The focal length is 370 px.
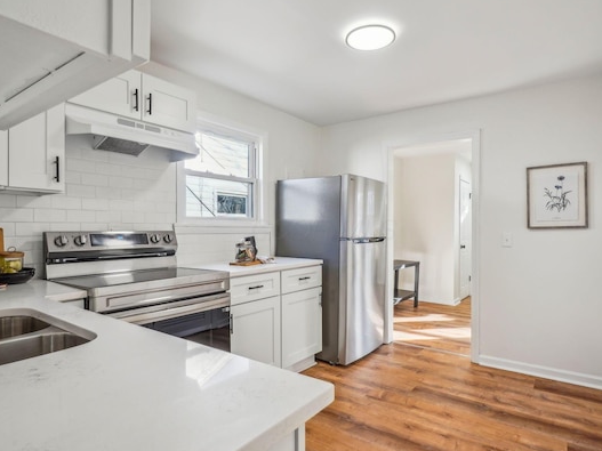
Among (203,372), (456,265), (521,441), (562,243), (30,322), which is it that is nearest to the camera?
(203,372)

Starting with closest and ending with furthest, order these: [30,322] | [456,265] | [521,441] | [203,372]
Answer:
[203,372]
[30,322]
[521,441]
[456,265]

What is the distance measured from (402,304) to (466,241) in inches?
63.1

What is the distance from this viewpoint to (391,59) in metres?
2.58

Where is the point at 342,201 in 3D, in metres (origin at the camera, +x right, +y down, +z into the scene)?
(0.36, -0.20, 3.12)

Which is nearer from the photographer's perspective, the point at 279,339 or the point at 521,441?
the point at 521,441

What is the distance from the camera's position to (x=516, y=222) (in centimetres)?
298

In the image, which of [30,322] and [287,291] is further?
[287,291]

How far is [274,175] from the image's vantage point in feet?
12.0

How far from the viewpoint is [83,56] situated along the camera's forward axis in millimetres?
549

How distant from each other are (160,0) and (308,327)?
248cm

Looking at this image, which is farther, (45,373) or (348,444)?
(348,444)

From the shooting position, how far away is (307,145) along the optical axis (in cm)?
414

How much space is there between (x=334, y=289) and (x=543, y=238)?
1768 mm

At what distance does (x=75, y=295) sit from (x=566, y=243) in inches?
129

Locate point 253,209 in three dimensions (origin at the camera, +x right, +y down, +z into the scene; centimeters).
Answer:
(-45, -15, 351)

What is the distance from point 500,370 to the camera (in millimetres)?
3004

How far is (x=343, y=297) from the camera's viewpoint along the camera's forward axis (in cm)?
315

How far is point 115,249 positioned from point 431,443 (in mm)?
2207

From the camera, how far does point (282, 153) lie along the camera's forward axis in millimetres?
3784

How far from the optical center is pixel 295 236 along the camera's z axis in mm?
3489

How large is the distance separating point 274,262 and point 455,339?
2.22m

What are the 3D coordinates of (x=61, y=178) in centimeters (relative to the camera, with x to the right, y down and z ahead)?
(-124, -24, 199)
